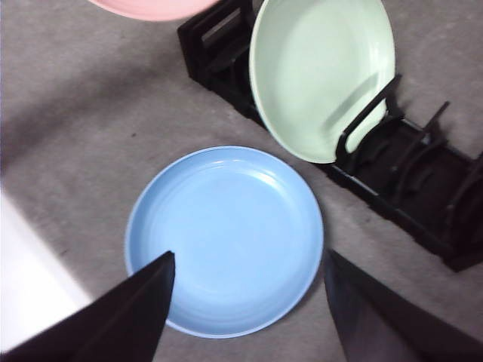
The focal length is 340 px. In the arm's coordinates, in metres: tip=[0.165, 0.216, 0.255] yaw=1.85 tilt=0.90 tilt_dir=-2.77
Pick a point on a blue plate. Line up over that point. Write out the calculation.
Blue plate: pixel (225, 237)
Going straight down, the gripper lands at: (272, 333)
Gap right in the picture: about -0.047 m
Gap up in the picture: about 0.091 m
Picture right, in the arm's axes = (cos(yaw), sin(yaw)) = (cos(1.85), sin(1.85)) = (-0.276, 0.961)
Picture up, in the arm's axes = (-sin(yaw), cos(yaw)) = (-0.961, -0.276)
Move = gap right * picture right + gap up * picture up = -0.047 * (-0.276, 0.961) + 0.091 * (-0.961, -0.276) = (-0.074, -0.070) m
Target = tip + move = (0.165, 0.216) + (-0.074, -0.070) = (0.091, 0.146) m
Distance to move = sqrt((-0.074)^2 + (-0.070)^2) = 0.102 m
Lined up already (within 0.02 m)? 0.102 >= 0.02, so no
